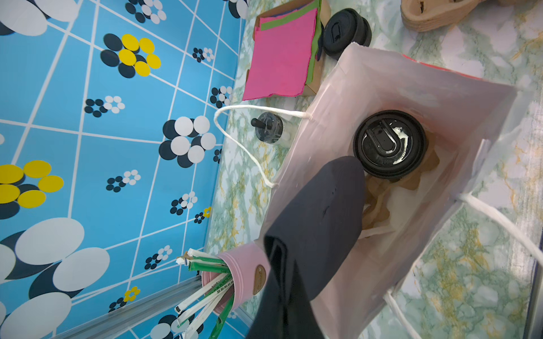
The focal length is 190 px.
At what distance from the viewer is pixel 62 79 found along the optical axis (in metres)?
0.378

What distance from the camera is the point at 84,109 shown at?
40.8 cm

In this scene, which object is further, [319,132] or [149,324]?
[149,324]

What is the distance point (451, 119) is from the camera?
7.82 inches

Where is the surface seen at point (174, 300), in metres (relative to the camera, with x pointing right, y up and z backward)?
(-0.348, -0.428, -0.605)

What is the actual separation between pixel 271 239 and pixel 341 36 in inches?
16.66

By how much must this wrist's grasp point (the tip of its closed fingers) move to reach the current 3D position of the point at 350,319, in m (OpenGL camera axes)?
(0.060, -0.084, -0.074)

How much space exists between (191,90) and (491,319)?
781 millimetres

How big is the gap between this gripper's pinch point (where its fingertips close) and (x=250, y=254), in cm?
37.7

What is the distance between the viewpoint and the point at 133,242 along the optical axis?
52.1 centimetres

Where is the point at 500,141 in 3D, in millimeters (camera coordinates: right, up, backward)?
(128, 8, -111)

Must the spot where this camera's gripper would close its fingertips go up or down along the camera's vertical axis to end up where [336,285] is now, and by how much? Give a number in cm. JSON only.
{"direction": "down", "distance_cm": 8.3}

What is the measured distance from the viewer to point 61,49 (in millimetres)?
370

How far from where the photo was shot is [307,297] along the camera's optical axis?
0.068m

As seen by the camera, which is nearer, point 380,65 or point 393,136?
point 380,65

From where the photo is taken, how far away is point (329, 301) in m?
0.186

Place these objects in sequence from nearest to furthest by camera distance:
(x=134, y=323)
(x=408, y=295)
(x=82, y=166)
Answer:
(x=408, y=295) → (x=82, y=166) → (x=134, y=323)

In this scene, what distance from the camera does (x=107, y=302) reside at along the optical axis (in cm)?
49.4

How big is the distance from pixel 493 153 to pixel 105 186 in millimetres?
653

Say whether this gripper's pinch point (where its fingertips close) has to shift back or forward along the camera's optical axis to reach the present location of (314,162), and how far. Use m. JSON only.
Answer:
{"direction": "forward", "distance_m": 0.138}

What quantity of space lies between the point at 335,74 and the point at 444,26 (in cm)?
32.7

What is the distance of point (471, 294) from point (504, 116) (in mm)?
326

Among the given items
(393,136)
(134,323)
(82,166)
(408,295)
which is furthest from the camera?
(134,323)

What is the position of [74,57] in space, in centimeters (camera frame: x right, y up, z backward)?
(-42.5, 18.9, -38.5)

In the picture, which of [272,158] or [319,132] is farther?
[272,158]

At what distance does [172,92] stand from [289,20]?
37.1 cm

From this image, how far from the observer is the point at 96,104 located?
420mm
